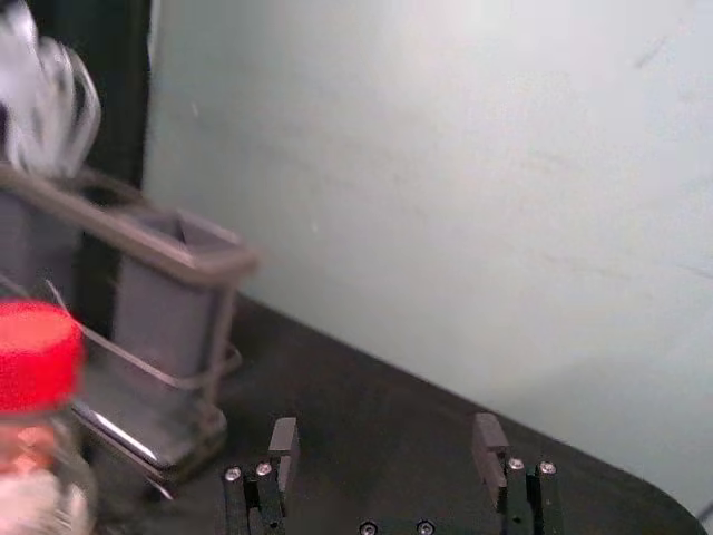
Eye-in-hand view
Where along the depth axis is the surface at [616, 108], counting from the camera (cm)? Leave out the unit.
63.8
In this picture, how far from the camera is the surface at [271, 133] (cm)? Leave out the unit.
83.8
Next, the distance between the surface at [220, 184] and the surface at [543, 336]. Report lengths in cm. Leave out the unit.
68.4
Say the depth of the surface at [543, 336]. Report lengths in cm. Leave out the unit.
74.7
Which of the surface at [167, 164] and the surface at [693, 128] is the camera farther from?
surface at [167, 164]
